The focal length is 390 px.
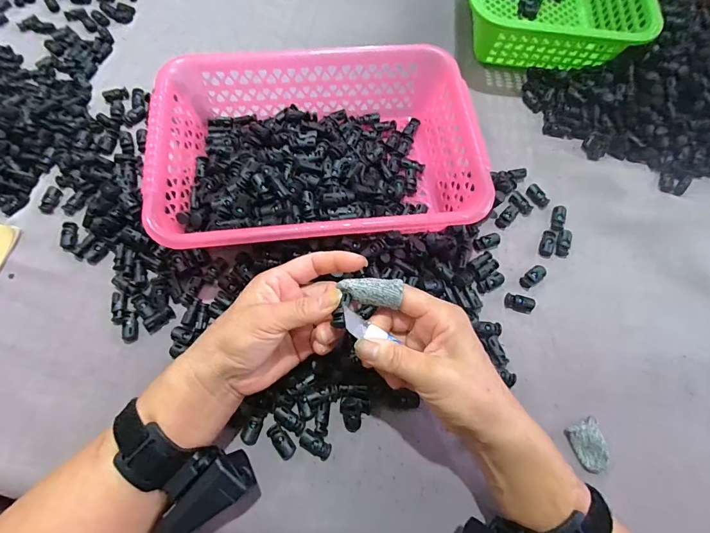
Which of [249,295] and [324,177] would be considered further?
[324,177]

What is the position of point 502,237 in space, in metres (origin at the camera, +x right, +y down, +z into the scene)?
(0.160, -0.032, 0.420)

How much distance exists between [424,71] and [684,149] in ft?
1.07

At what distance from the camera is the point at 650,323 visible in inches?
15.63

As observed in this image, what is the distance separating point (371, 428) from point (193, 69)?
0.40 meters

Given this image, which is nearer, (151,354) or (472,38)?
(151,354)

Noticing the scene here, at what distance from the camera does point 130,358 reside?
1.159 feet

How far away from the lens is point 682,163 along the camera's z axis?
0.46 m

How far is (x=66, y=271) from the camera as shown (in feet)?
1.25

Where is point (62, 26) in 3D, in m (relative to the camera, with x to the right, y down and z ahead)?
(-0.401, -0.330, 0.530)

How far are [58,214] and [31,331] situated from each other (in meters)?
0.12

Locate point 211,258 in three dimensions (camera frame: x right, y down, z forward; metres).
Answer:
(-0.145, -0.008, 0.391)

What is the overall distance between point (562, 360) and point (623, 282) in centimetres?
12.0

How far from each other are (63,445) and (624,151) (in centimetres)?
65.5

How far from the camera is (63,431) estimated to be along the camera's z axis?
1.079 ft

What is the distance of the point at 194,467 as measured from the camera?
0.28 meters

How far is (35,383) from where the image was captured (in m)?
0.34

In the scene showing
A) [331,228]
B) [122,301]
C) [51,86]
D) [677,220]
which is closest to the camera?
[331,228]

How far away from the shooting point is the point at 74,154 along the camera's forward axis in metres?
0.40

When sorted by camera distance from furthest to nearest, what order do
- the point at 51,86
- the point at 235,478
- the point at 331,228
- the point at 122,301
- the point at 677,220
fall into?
the point at 51,86
the point at 677,220
the point at 122,301
the point at 331,228
the point at 235,478

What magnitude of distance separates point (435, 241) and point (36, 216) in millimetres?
410

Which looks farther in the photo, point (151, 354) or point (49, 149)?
point (49, 149)

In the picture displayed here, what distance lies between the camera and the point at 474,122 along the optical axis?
38.2 centimetres
